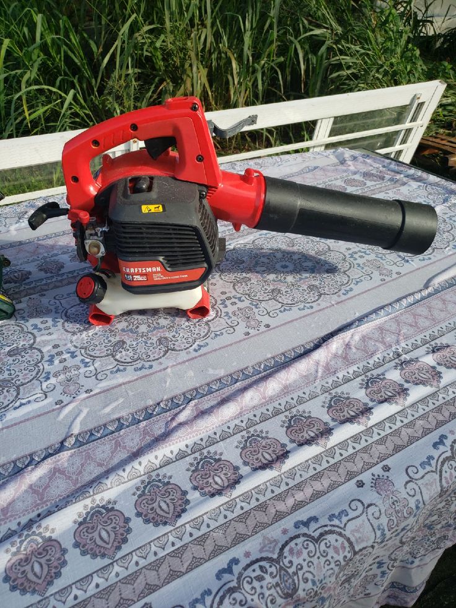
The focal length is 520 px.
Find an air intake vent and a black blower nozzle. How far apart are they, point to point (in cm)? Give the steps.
Air intake vent: at (160, 243), depth ≈ 75.0 cm
Black blower nozzle: at (347, 216), depth ≈ 84.6 cm
Offset in the image plane ≈ 29.6 cm
Depth offset = 84.6 - 75.0 = 9.6 cm
Distance = sqrt(offset in the image plane^2 + depth offset^2) = sqrt(29.6^2 + 9.6^2) = 31.1 cm
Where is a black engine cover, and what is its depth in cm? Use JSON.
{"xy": [162, 234], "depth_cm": 74.1}
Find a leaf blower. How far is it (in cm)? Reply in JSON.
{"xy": [187, 208], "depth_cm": 73.7}
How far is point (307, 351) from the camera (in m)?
0.85
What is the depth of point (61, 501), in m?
0.65
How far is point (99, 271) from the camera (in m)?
0.82
